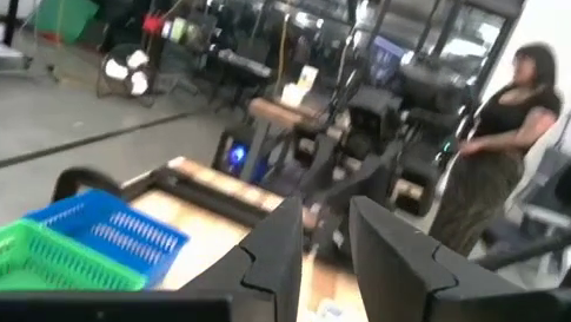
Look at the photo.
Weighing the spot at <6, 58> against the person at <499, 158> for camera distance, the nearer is the person at <499, 158>.
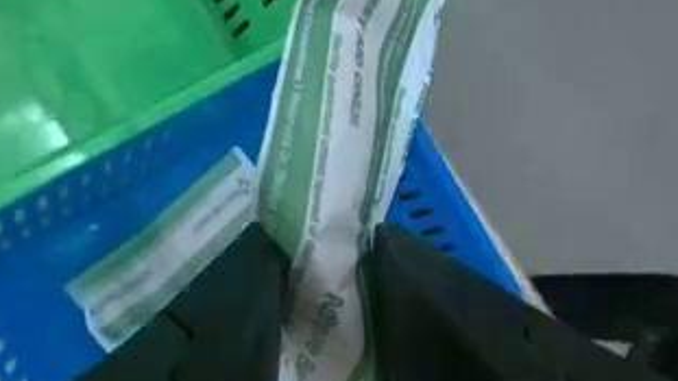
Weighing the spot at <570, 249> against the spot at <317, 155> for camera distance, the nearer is the spot at <317, 155>.
